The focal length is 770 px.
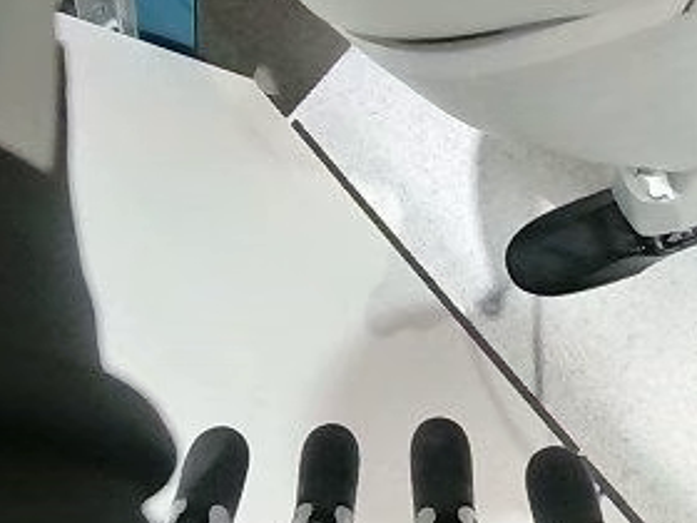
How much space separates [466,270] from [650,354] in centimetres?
14.8

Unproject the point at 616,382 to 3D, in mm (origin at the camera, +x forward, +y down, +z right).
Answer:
(576, 90, 199)

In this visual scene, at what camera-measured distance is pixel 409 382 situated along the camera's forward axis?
392mm

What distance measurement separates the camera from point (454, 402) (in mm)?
415

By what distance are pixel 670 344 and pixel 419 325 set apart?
21.8 cm

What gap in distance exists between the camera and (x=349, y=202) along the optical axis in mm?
526

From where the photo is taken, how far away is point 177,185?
1.208ft

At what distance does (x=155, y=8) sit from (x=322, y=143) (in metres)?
0.222

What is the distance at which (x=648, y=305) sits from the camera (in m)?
0.569

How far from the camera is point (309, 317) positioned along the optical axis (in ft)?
1.195

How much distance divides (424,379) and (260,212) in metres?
0.124

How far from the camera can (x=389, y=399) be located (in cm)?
36.4

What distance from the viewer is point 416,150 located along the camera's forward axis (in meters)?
0.632

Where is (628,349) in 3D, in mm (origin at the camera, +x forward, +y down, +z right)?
(573, 66, 207)

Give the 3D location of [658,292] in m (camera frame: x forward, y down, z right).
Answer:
(0.567, 0.023, 0.225)

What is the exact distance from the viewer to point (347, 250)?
1.510 feet
